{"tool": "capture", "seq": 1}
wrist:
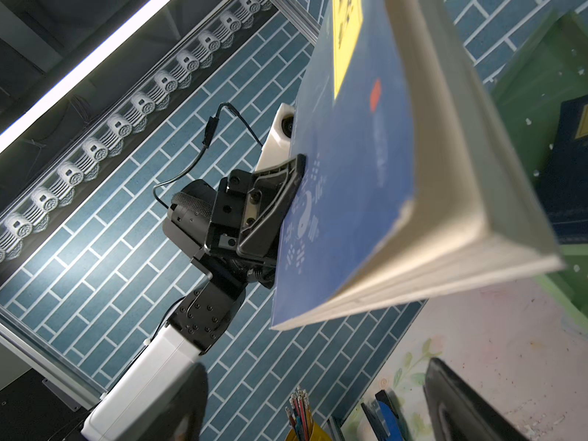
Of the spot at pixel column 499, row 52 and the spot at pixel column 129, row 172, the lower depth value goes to the spot at pixel column 499, row 52.
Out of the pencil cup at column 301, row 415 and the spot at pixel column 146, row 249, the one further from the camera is the spot at pixel column 146, row 249.
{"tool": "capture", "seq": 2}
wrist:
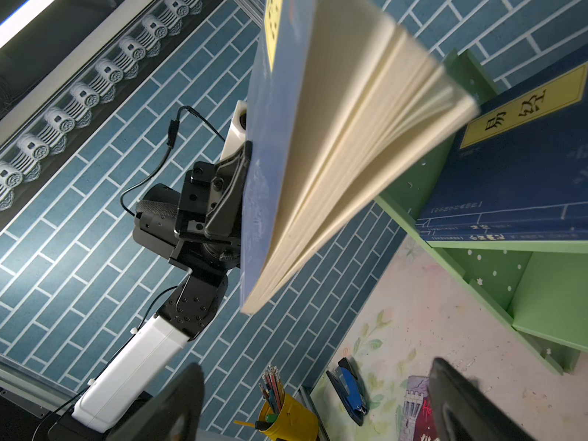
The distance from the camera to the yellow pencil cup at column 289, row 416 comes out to 54.7 cm.
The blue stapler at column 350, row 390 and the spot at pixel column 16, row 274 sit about 79.3 cm from each other.
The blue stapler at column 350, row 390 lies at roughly 53.2 cm from the camera.
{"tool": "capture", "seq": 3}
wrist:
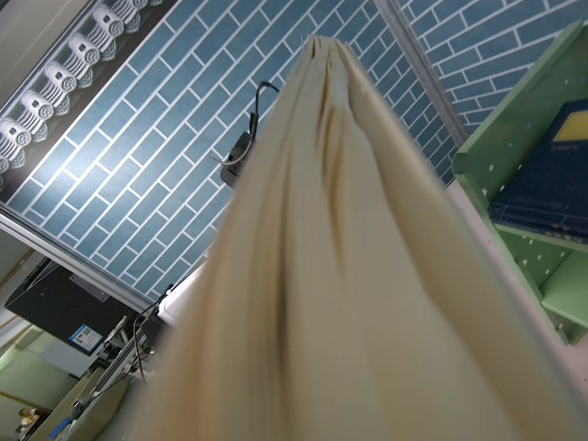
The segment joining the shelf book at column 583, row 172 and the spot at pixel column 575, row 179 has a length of 0.7 cm.
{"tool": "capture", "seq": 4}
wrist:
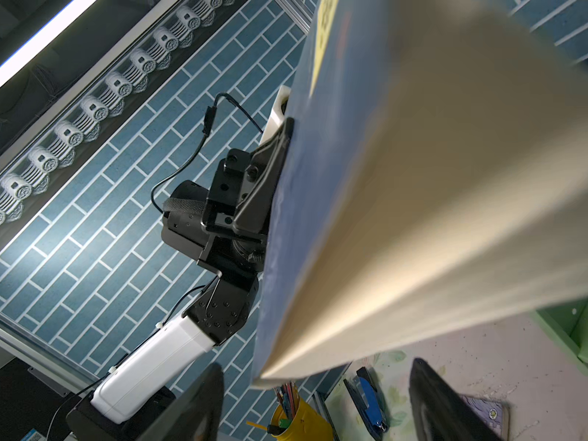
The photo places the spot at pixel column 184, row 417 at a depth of 6.8 cm.
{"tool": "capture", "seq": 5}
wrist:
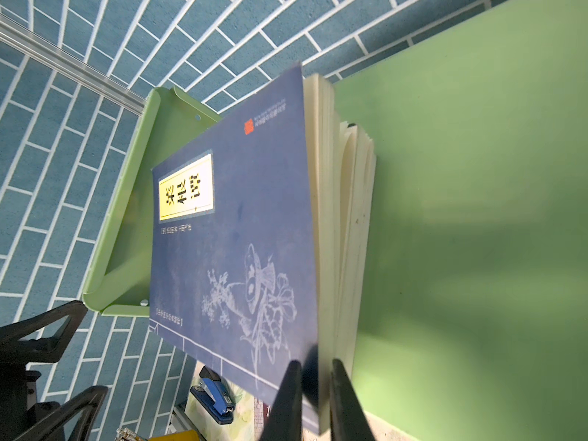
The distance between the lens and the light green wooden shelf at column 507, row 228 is 9.6 cm.
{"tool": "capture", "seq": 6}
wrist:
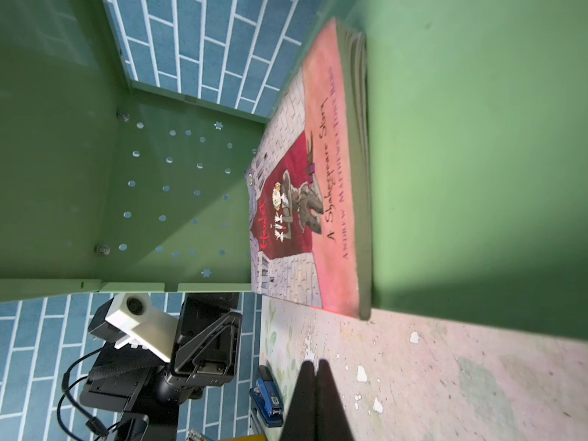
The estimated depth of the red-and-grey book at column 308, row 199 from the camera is 14.7 cm.
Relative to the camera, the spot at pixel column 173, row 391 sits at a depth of 30.9 cm.
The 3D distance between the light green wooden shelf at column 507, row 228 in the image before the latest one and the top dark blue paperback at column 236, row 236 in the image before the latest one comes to 12.4 cm.
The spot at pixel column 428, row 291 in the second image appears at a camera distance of 55.9 cm.
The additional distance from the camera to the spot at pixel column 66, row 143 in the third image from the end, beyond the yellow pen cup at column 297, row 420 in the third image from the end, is 12.1 cm.
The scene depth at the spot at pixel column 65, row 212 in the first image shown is 64.4 cm.
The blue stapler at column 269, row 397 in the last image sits 52.1 cm from the camera.
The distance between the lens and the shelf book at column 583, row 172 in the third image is 20.3 cm.
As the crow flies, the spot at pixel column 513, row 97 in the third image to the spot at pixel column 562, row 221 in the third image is 12.6 cm.
